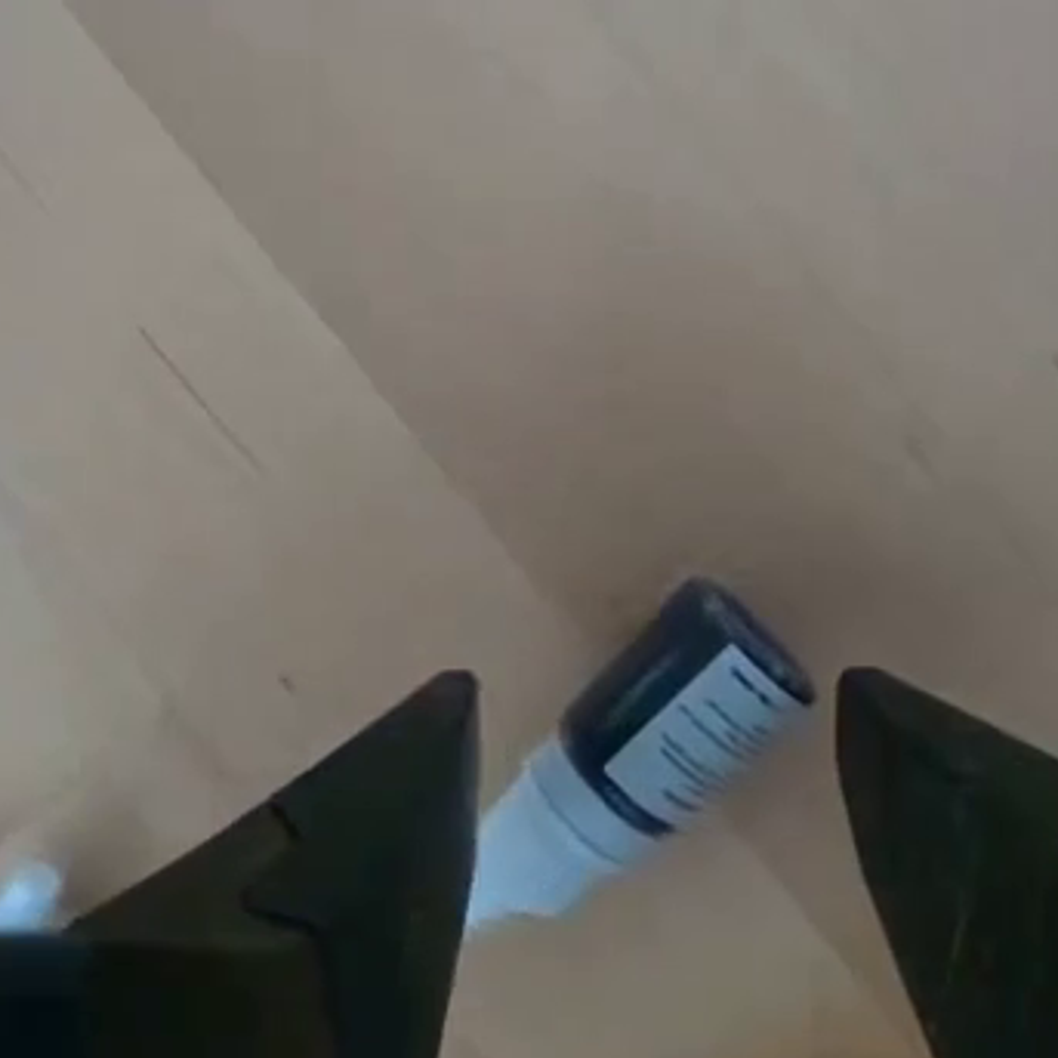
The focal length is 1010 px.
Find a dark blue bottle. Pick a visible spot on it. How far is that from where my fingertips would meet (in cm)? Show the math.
Where the fingertips would meet: at (650, 724), depth ≈ 10.9 cm
Dark blue bottle: at (686, 717), depth ≈ 10.3 cm
Ahead = object depth - fingertip depth = 10.3 - 10.9 = -0.6 cm
Right of the fingertips ≈ 0.3 cm
Down from the fingertips ≈ -0.2 cm
Total distance = √(ahead² + right² + down²) = √((-0.6)² + 0.3² + (-0.2)²) = 0.7 cm
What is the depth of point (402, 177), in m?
0.114
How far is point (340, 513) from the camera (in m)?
0.122
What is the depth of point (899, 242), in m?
0.110
